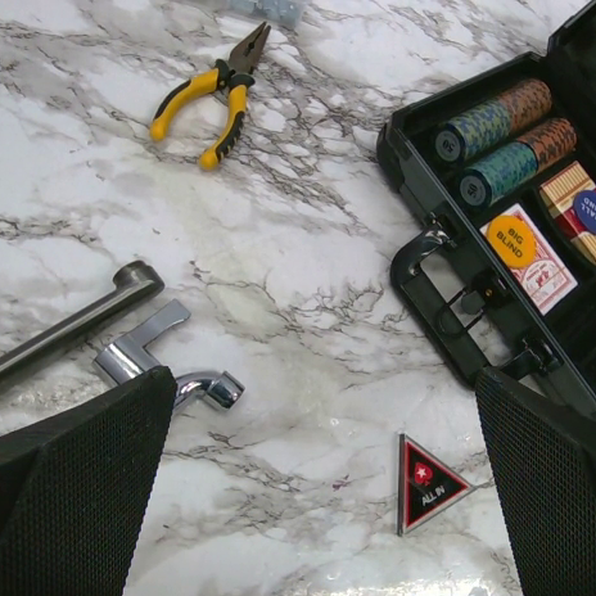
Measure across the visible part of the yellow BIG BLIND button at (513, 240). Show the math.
Actual size ≈ 4.9 cm
Opposite edges: (497, 217), (530, 263)
Size in pixels = √((530 - 497)² + (263 - 217)²) = 57 px
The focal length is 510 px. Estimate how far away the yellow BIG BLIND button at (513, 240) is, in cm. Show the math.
Depth = focal length × actual size / size in pixels = 510 × 4.9 / 57 = 43.8 cm
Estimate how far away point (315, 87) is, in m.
0.44
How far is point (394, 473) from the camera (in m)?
0.36
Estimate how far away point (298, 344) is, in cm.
36.6
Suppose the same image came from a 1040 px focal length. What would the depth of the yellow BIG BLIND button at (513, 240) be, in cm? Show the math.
Depth = focal length × actual size / size in pixels = 1040 × 4.9 / 57 = 89.4 cm
